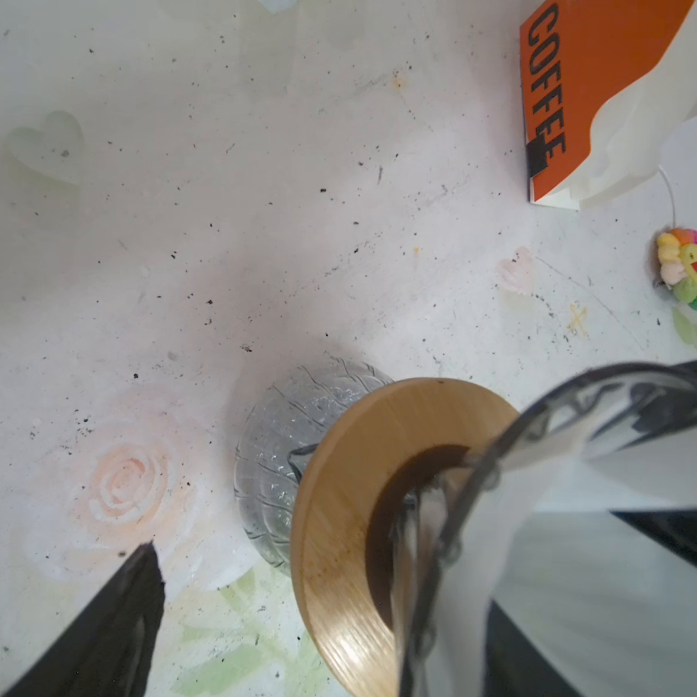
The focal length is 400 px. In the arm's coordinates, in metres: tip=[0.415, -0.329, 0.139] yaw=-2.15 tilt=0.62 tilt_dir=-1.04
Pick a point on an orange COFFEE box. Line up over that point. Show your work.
Orange COFFEE box: pixel (599, 80)
Going straight down, the gripper lands at: (217, 463)
Error right in the picture ≈ 0.214 m
Error up in the picture ≈ 0.206 m
Picture right, in the arm's axes = (cos(yaw), sin(yaw)) = (cos(-2.15), sin(-2.15)) = (-0.547, -0.837)
Picture up, in the arm's axes = (-sin(yaw), cos(yaw)) = (0.837, -0.547)
Move = error right × picture right + error up × picture up = 0.214 × (-0.547, -0.837) + 0.206 × (0.837, -0.547) = (0.055, -0.292) m
Goal = tip + move = (0.415, -0.329) + (0.055, -0.292) = (0.470, -0.621) m
Distance to move = √(0.055² + (-0.292)²) = 0.297 m
Already lined up (within 0.02 m)? 0.297 ≥ 0.02, so no
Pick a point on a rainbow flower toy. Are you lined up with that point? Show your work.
Rainbow flower toy: pixel (691, 276)
Going straight down, the gripper lands at: (217, 463)
Error right in the picture ≈ 0.375 m
Error up in the picture ≈ 0.117 m
Picture right, in the arm's axes = (cos(yaw), sin(yaw)) = (cos(-2.15), sin(-2.15)) = (-0.547, -0.837)
Picture up, in the arm's axes = (-sin(yaw), cos(yaw)) = (0.837, -0.547)
Move = error right × picture right + error up × picture up = 0.375 × (-0.547, -0.837) + 0.117 × (0.837, -0.547) = (-0.107, -0.378) m
Goal = tip + move = (0.415, -0.329) + (-0.107, -0.378) = (0.308, -0.707) m
Distance to move = √((-0.107)² + (-0.378)²) = 0.393 m
Lined up (within 0.02 m)? 0.393 ≥ 0.02, so no
